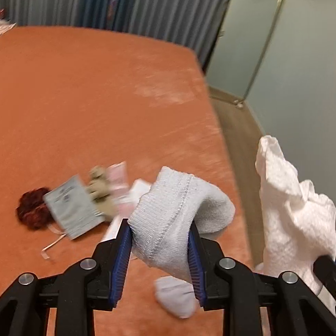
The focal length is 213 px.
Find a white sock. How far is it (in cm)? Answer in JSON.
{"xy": [176, 210], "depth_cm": 11.3}
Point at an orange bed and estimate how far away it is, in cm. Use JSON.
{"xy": [18, 110], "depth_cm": 51.3}
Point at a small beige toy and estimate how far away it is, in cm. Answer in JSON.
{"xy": [99, 193], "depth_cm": 37.1}
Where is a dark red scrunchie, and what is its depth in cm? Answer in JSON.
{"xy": [32, 210], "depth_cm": 33.2}
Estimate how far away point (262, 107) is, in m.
1.684
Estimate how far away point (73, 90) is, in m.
0.633
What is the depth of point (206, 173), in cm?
52.5
